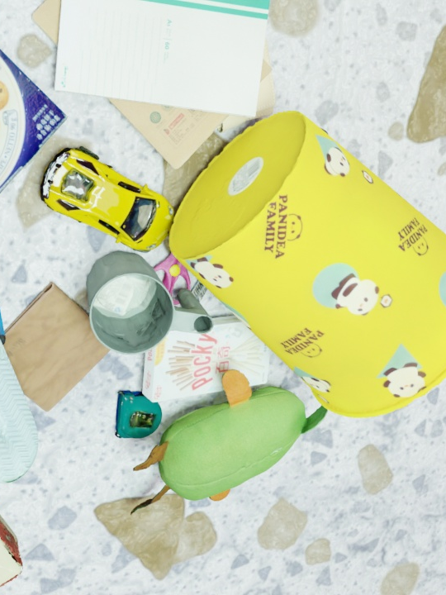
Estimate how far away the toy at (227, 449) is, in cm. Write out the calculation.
Edge pixels: (130, 513), (264, 387)
Real size ≈ 21.3 cm
Apparent size = √((264 - 130)² + (513 - 387)²) = 184 px
Focal length ≈ 760 px
Depth = focal length × real size / apparent size = 760 × 21.3 / 184 = 88.0 cm
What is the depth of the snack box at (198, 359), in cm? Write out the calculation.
Edge pixels: (143, 374), (269, 351)
Real size ≈ 14.7 cm
Apparent size = √((269 - 143)² + (374 - 351)²) = 128 px
Depth = focal length × real size / apparent size = 760 × 14.7 / 128 = 87.3 cm
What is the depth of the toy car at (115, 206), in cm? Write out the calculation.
Edge pixels: (46, 168), (169, 228)
Real size ≈ 14.3 cm
Apparent size = √((169 - 46)² + (228 - 168)²) = 137 px
Depth = focal length × real size / apparent size = 760 × 14.3 / 137 = 79.3 cm
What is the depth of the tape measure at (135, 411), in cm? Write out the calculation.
Edge pixels: (138, 391), (138, 438)
Real size ≈ 5.4 cm
Apparent size = 438 - 391 = 47 px
Depth = focal length × real size / apparent size = 760 × 5.4 / 47 = 87.3 cm
